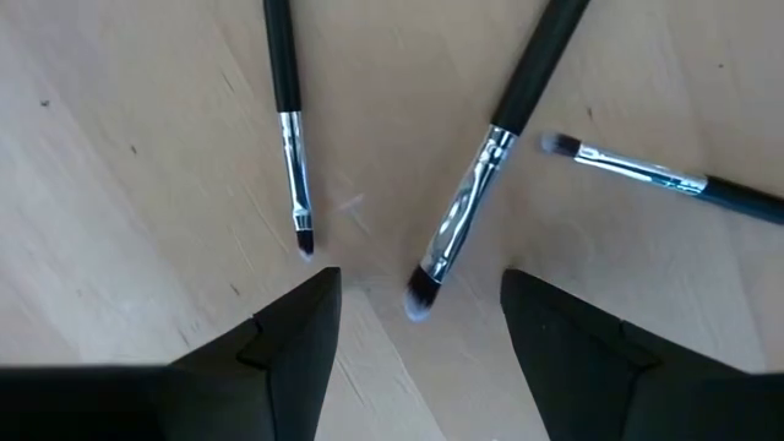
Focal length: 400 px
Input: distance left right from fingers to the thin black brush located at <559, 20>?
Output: 0.025 m right
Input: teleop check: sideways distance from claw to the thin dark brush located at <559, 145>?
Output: 0.029 m right
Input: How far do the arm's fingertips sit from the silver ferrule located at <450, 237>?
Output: 0.017 m
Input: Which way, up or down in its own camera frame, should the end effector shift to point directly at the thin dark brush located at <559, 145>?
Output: up
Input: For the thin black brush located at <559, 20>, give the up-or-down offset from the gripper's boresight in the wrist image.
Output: 0.065 m up
